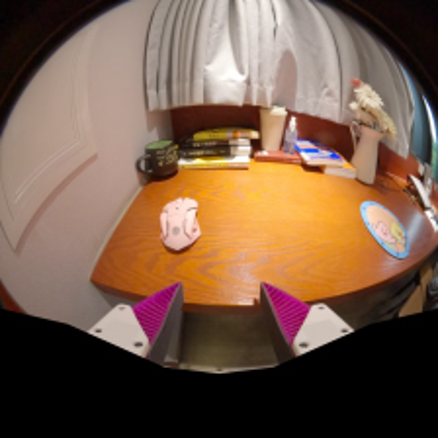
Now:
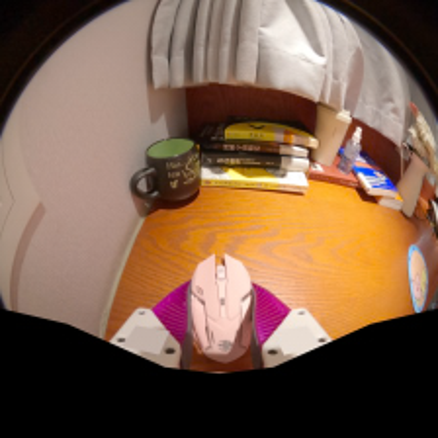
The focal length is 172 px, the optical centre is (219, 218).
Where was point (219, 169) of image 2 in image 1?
[191, 158]
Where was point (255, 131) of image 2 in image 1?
[213, 133]
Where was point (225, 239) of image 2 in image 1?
[189, 191]
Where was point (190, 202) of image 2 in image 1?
[171, 177]
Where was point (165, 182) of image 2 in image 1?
[155, 163]
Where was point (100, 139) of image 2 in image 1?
[123, 136]
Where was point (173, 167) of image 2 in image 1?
[160, 153]
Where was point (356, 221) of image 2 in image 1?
[292, 181]
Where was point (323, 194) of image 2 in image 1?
[265, 168]
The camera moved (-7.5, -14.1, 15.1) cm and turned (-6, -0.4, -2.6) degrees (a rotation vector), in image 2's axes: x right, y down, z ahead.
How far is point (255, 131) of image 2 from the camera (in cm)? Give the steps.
Same point in image 1: (213, 133)
Lens distortion: too large to triangulate
Depth ≈ 30.9 cm
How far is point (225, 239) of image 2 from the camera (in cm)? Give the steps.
Same point in image 1: (189, 191)
Lens distortion: small
Corrected for the turn = (189, 191) rotated by (6, 0.4, 2.6) degrees = (191, 171)
Disparity in y = 171 - 239 = -68 px
Pixels from centre = 171 - 218 = -47 px
Depth = (focal length × move down - pixels from centre × move ahead) / disparity = (172 × (-14.1) - (-47) × 15.1) / (-68) = (-2425.2 - (-709.7)) / (-68) = -1715.5 / (-68) = 25.2 cm
